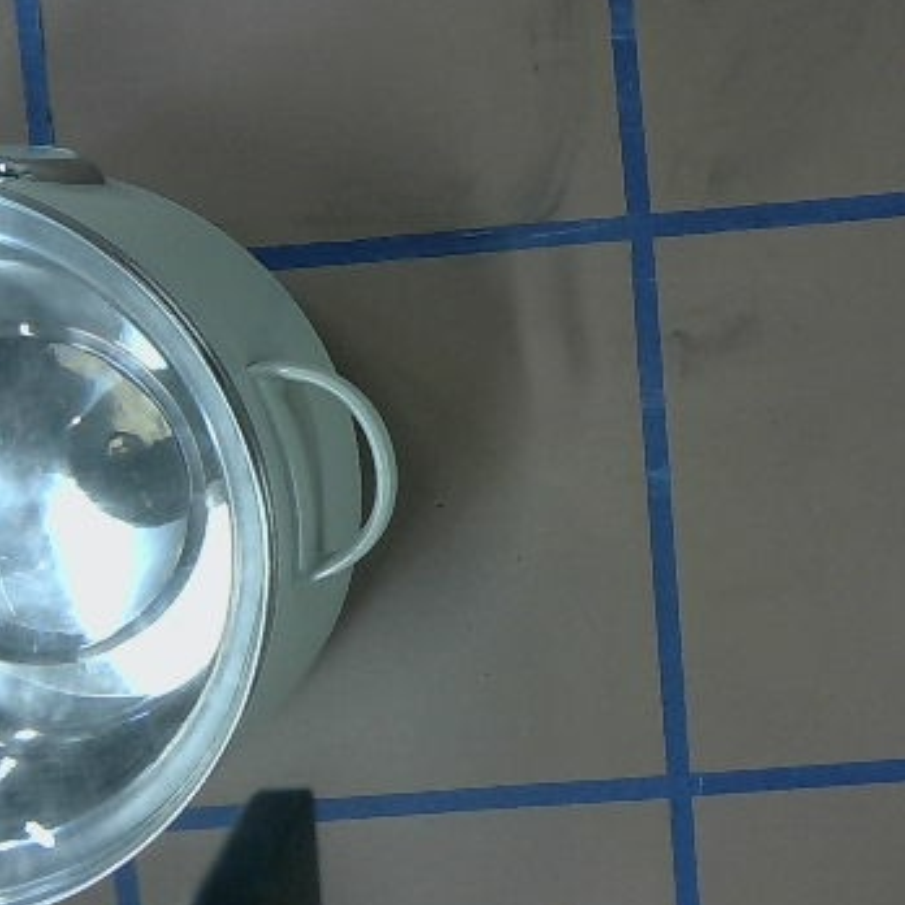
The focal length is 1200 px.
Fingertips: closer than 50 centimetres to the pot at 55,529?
yes
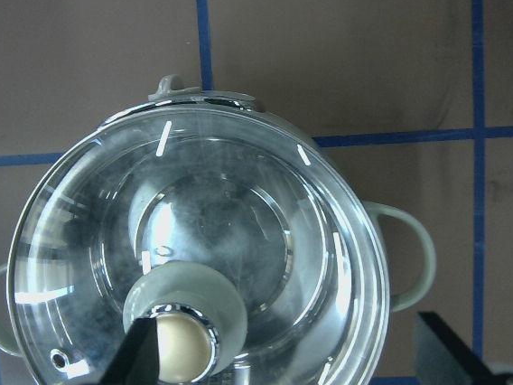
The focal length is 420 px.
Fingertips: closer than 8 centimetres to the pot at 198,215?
no
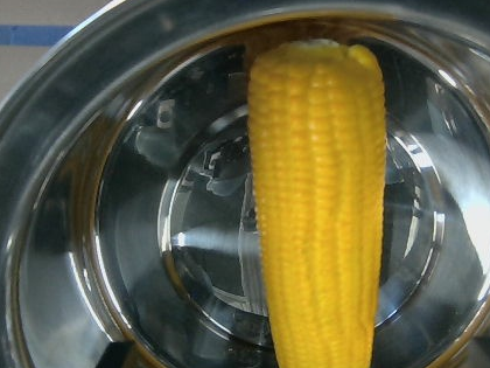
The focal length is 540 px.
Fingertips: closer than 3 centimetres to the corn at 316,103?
no
